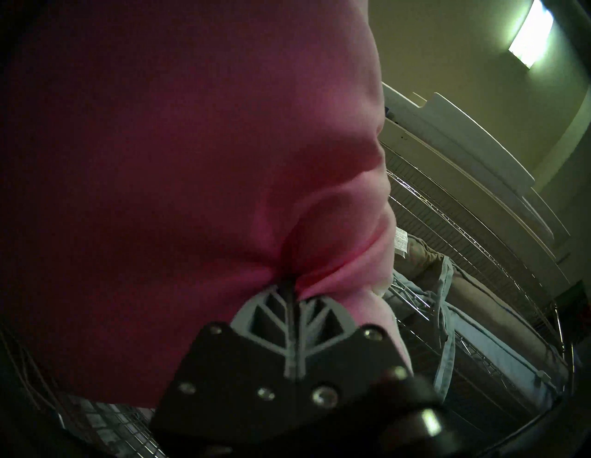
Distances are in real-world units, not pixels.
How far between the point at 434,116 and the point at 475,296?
64.0 centimetres

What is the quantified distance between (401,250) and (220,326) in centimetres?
40.7

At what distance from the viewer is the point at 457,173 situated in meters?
0.715

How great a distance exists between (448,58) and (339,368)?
83.88 inches

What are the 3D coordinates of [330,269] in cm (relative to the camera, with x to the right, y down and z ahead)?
(1.8, 2.0, 10.3)

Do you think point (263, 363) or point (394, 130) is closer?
point (263, 363)

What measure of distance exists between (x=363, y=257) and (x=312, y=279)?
0.084ft

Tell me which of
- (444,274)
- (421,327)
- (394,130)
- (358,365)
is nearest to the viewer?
(358,365)

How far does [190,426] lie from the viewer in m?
0.042

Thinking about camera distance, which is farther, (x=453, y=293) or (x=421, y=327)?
(x=453, y=293)

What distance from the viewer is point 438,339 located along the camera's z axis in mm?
279

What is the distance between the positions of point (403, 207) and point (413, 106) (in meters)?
0.413

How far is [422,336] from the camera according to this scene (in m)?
0.342

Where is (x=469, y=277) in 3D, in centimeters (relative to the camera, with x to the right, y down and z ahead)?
(39.4, 11.7, 44.8)

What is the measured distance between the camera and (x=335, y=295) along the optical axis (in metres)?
0.102

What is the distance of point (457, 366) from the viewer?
32.0cm

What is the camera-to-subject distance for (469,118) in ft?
2.212

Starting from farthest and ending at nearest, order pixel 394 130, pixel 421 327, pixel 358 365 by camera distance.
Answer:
pixel 394 130
pixel 421 327
pixel 358 365

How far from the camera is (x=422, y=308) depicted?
0.334 meters

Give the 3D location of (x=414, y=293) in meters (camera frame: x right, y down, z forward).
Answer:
(0.214, 0.119, 0.372)

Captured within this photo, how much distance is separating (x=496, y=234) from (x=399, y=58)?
1580mm

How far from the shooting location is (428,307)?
32.8 cm
